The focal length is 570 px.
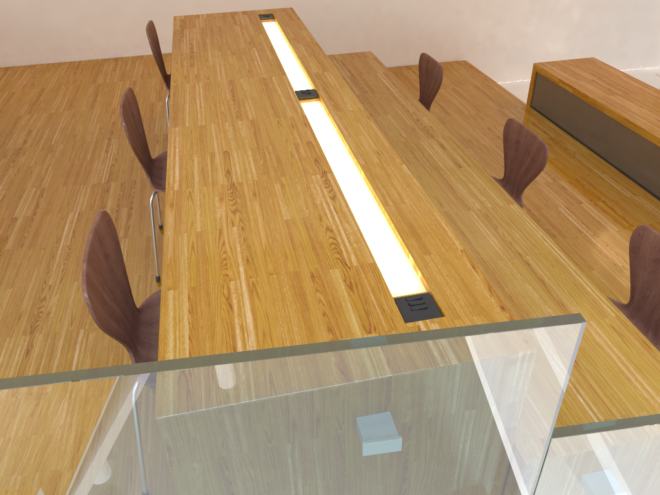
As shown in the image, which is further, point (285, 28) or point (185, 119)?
point (285, 28)

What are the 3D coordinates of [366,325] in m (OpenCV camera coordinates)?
(0.08, 0.17, 1.23)

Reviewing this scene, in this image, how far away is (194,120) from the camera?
7.21 feet

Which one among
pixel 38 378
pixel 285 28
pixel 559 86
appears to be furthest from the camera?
pixel 559 86

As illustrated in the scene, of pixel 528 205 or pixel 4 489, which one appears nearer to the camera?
pixel 4 489

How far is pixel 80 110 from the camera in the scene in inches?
156

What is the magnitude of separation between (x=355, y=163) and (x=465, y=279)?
0.70 metres

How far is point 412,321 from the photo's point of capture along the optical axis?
124cm

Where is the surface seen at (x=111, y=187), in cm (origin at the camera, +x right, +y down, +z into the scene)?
(-116, -32, 304)

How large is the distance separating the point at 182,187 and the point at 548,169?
108 inches

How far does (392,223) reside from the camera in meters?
1.56

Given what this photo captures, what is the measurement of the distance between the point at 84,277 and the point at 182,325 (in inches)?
9.4

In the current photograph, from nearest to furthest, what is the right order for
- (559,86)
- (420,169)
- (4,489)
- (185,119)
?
(4,489) → (185,119) → (420,169) → (559,86)

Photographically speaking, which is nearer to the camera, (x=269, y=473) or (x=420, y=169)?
(x=269, y=473)

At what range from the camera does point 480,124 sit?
4.37 meters

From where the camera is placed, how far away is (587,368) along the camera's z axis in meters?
1.53

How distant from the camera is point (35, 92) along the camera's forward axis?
430 cm

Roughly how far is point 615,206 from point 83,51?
4.35 meters

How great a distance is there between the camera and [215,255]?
1.46m

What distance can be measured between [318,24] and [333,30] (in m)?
0.15

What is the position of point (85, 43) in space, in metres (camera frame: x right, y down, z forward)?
(-2.09, -1.74, 4.89)

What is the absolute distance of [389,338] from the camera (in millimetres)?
961

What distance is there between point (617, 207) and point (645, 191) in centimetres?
30
